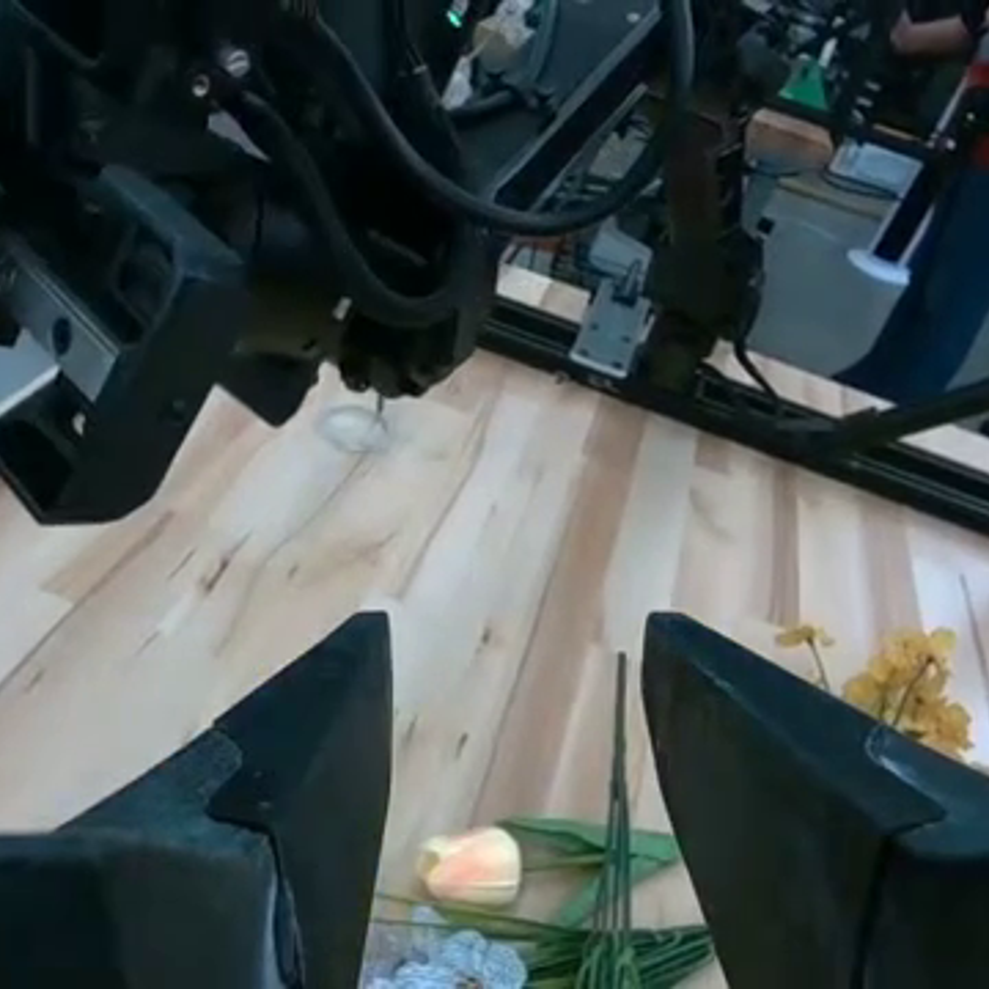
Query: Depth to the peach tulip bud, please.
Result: 377 millimetres
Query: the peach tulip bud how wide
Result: 29 millimetres
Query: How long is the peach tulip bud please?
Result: 44 millimetres
